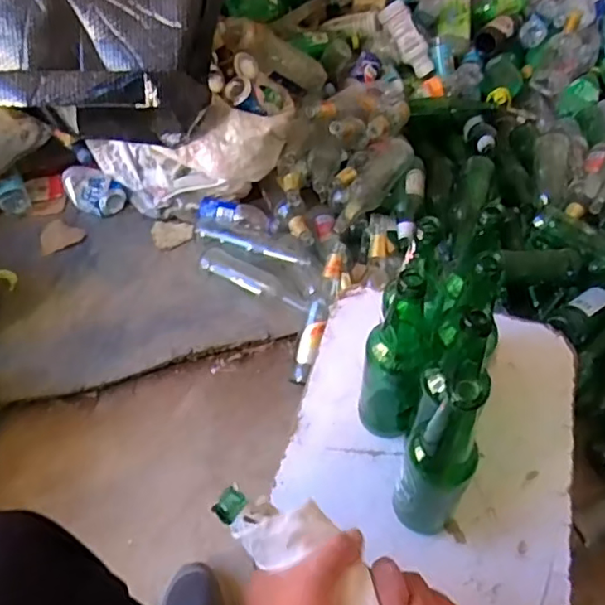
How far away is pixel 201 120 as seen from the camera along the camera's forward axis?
110.4 cm

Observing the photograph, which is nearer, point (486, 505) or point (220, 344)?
point (486, 505)

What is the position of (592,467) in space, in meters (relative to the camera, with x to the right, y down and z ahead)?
(0.462, 0.261, 0.935)

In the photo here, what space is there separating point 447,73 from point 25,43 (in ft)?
2.986

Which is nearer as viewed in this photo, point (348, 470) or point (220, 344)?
point (348, 470)

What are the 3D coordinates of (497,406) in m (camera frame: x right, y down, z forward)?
(0.236, 0.126, 0.712)

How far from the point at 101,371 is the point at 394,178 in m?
0.654

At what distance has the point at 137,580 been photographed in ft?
2.779

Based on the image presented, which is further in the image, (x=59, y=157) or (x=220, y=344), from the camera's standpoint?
(x=59, y=157)

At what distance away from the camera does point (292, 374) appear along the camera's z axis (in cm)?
103.0

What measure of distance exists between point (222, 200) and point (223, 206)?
0.056 meters

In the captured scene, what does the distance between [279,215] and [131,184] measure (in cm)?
33.4

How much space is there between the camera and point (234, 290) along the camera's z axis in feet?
3.636

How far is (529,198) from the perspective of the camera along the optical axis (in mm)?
1120

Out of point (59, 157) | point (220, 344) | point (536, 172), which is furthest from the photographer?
point (59, 157)

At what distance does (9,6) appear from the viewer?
0.994 metres

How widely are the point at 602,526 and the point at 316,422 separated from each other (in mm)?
444

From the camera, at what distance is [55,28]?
1003 millimetres

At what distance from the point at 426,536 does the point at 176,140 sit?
0.834 metres

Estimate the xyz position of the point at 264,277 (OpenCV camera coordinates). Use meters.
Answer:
(-0.072, -0.048, 1.121)

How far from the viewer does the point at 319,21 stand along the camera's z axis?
1.465 metres

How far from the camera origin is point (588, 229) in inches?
39.46

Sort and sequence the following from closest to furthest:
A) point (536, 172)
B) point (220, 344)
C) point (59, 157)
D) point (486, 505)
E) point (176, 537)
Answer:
point (486, 505) < point (176, 537) < point (220, 344) < point (536, 172) < point (59, 157)
